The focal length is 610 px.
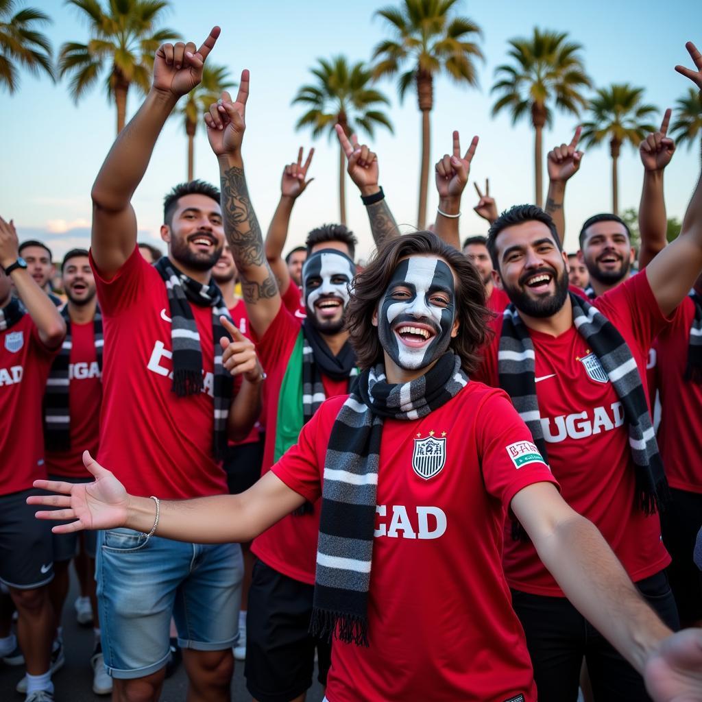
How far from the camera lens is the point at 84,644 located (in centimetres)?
451

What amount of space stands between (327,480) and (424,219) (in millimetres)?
18691

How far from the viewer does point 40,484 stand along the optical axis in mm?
1912

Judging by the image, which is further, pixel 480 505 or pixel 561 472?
pixel 561 472

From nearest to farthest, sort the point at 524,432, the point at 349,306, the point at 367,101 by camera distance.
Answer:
1. the point at 524,432
2. the point at 349,306
3. the point at 367,101

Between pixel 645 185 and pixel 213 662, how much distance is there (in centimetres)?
361

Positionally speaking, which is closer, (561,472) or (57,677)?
(561,472)

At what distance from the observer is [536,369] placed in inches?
114

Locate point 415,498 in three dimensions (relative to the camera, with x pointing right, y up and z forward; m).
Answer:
(0.21, -0.48, 1.96)

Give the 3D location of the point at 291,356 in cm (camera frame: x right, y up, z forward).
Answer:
(-32, -3, 329)

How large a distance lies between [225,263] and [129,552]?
11.8 feet

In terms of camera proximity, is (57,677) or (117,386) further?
(57,677)

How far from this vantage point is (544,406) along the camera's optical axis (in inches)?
110

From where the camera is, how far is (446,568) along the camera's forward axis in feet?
6.23

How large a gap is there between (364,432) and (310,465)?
271 millimetres

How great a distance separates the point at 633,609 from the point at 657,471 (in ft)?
5.12

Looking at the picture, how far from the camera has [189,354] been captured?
3.15 m

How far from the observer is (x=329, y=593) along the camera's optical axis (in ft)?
6.61

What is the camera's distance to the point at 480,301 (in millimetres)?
2539

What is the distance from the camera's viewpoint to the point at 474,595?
189 centimetres

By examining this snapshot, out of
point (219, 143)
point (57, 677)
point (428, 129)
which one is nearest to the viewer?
point (219, 143)

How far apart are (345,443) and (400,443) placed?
199 mm

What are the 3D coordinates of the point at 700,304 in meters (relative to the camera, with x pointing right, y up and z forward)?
(2.24, 0.30, 3.87)
